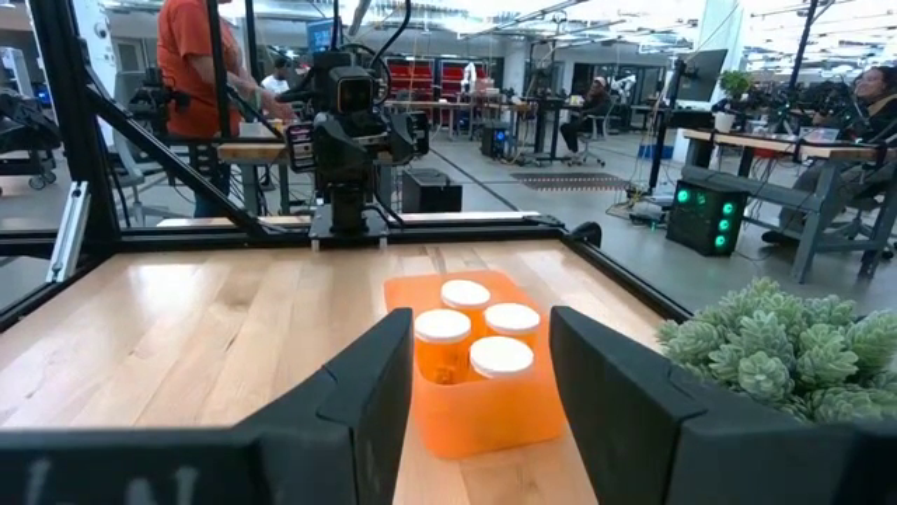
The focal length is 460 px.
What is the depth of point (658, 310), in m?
0.561
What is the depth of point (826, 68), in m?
3.452
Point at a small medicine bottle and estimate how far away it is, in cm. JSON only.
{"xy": [440, 324], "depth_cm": 37.3}
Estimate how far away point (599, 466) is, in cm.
8.5
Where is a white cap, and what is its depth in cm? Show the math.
Pixel: (502, 357)
Opposite edges: (470, 357), (533, 357)
Span in the image = 533 - 470 = 63 px
Actual span ≈ 4.5 cm
Distance from the camera = focal length × actual span / span in the image = 460 × 4.5 / 63 = 32.9 cm
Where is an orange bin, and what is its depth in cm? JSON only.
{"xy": [481, 415], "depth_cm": 31.2}
